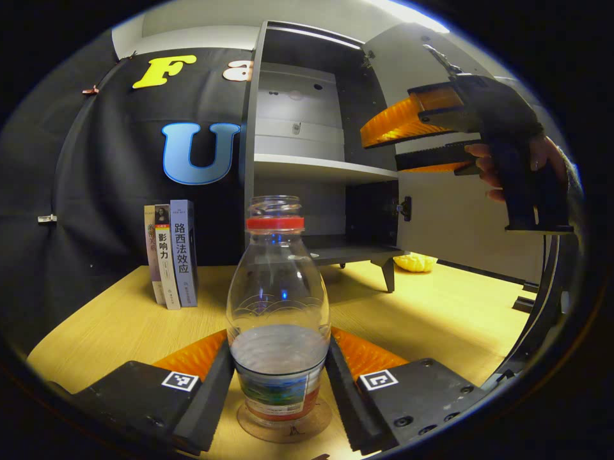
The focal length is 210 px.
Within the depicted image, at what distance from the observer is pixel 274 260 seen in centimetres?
9.7

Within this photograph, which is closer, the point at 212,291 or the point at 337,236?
the point at 212,291

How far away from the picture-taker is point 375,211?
1.776 feet

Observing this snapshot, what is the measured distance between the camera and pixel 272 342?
3.44 inches

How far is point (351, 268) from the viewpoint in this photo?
736mm

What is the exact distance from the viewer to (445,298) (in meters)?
0.435

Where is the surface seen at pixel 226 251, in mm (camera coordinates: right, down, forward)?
(-301, 93, 725)

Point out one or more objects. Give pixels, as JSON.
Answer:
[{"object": "coaster", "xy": [285, 426]}, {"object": "clear bottle", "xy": [278, 312]}]

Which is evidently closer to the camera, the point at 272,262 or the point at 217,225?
the point at 272,262

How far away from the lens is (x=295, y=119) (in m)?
0.612

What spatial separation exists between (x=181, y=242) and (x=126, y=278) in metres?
0.358

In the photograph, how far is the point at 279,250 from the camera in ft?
0.326

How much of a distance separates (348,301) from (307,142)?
0.569 meters

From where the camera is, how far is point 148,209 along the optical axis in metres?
0.306

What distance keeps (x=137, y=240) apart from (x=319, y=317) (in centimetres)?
78.3

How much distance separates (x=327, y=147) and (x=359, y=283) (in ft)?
1.711

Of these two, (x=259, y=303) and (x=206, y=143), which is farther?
(x=206, y=143)

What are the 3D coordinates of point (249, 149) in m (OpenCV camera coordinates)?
(-0.087, -0.146, 0.293)
